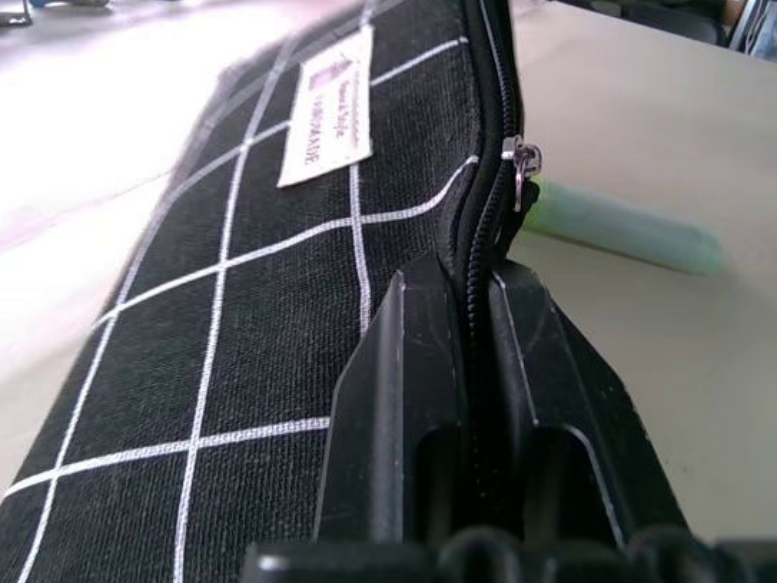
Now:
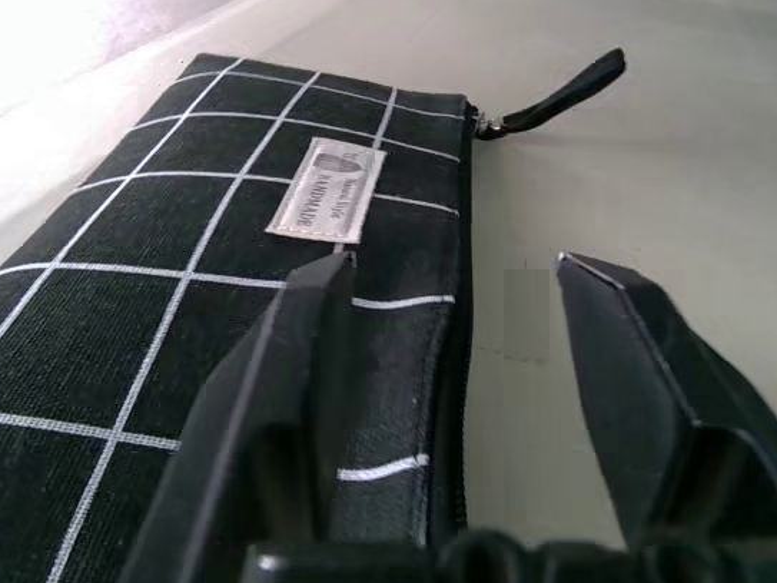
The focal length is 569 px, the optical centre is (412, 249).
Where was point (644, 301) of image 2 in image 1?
on the gripper
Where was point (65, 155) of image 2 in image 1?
hidden
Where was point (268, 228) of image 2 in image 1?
moved
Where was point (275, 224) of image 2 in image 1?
moved
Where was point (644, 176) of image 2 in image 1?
out of view
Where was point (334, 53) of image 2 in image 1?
hidden
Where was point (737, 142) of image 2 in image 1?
out of view
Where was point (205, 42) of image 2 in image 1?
hidden
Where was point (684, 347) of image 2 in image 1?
on the gripper
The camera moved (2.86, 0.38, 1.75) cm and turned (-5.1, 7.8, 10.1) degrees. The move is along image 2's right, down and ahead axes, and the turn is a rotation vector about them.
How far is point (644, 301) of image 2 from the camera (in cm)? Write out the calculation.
In image 1: it moves with the camera, so can't triangulate
Depth by eye ≈ 7.2 cm
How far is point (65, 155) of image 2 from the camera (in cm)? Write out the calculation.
In image 1: hidden, so can't triangulate
Depth by eye ≈ 22.0 cm
